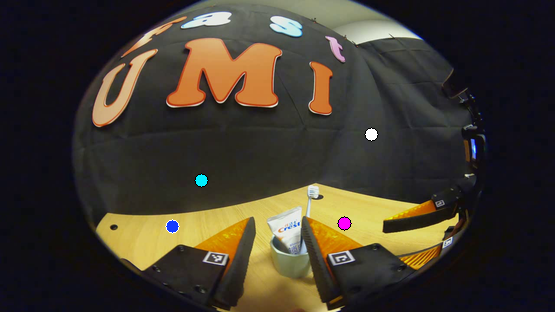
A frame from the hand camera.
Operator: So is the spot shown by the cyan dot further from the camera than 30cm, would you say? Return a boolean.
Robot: True
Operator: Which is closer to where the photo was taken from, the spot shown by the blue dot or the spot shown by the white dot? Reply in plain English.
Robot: The spot shown by the blue dot, I think.
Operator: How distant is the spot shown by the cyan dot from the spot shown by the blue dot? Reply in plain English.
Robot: Around 21.5cm, point to point.
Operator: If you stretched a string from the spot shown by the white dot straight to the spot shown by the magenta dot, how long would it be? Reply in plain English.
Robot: It's about 56.2cm.
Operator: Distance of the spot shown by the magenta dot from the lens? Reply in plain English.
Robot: Somewhere near 32.9cm.
